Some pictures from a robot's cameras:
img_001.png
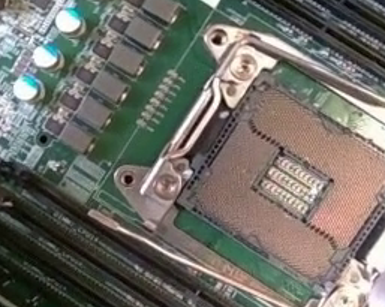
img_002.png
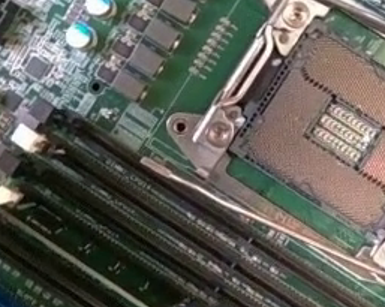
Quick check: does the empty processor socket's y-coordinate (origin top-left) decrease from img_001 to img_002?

yes

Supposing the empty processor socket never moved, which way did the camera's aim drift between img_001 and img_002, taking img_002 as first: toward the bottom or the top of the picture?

the top

